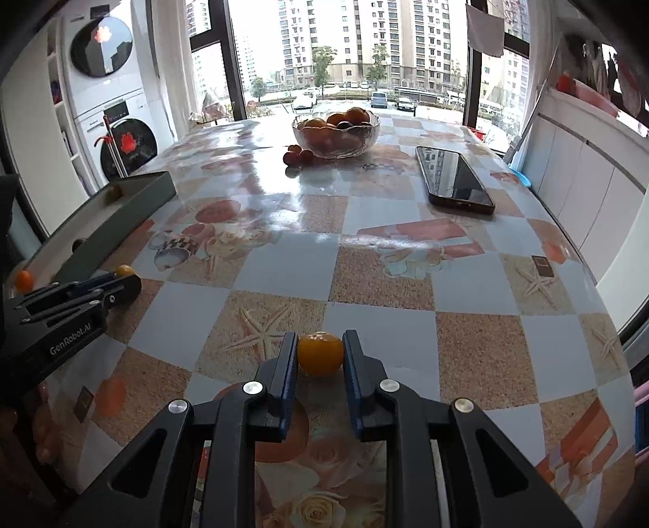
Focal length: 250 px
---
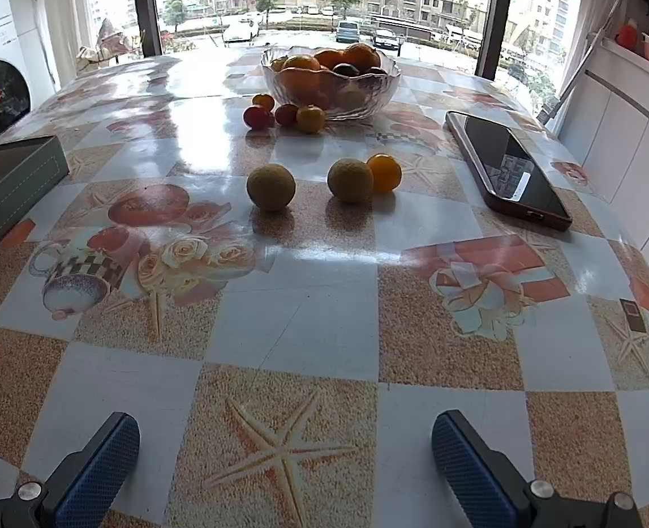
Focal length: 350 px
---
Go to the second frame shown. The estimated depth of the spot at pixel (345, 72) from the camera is 0.279 meters.
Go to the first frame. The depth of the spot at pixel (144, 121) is 1.128 meters.
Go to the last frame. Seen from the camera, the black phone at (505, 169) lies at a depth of 0.240 meters.
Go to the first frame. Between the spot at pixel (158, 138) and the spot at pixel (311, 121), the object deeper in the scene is the spot at pixel (158, 138).
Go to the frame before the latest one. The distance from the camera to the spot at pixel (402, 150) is 0.328 meters.
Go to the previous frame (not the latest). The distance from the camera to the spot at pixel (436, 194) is 0.215 meters.
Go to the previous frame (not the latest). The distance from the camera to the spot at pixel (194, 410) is 0.065 meters.
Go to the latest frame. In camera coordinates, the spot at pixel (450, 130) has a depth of 0.301 meters.
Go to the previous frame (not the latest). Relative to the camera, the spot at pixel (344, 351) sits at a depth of 0.104 meters.
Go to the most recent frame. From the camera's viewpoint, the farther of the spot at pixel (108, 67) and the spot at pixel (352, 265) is the spot at pixel (108, 67).
